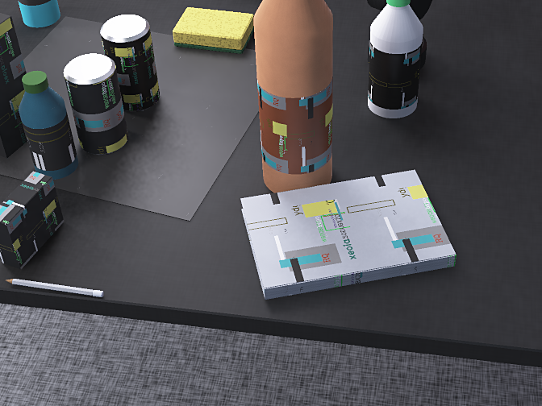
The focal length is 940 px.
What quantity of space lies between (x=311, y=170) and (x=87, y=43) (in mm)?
496

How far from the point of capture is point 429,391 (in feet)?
6.734

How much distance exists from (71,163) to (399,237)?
435 millimetres

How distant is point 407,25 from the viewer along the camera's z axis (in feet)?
3.898

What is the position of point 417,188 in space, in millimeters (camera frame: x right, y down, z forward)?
(178, -18, 1142)

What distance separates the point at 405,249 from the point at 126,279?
32.2 cm

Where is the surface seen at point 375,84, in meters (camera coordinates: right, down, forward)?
(0.139, -0.159, 1.250)

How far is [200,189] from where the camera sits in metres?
1.182

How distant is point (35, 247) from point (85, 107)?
0.640 ft

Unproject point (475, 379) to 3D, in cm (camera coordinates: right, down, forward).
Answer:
(45.0, 38.8, 207.1)

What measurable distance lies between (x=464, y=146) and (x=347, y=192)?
0.623 feet

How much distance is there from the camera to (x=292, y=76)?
1.038 m

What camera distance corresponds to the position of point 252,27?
4.692 feet

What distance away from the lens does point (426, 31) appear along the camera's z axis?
1.425 meters

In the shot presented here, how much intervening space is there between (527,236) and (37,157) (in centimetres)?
61.2

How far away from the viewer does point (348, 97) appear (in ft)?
4.308

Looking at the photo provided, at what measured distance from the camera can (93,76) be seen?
3.811 feet

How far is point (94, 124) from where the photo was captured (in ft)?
3.938
